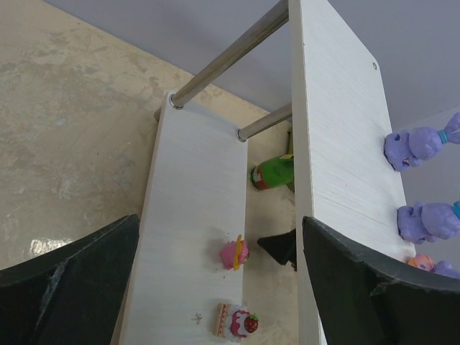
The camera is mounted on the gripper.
Sideways adjustment for the small pink toy at (235, 251)? No need to be exact.
1 cm right
How far should the end effector advance along its axis to be level with the small pink toy at (235, 251)?
[A] 13 cm
[B] 7 cm
[A]
Along the gripper's pointing direction, would the metal leg at (283, 113) lie beyond a 70 cm advance?
[A] Yes
[B] No
[B]
How big is the sideways gap from the hand to the metal leg at (283, 113), and which way?
[A] 10 cm left
[B] 10 cm right
[B]
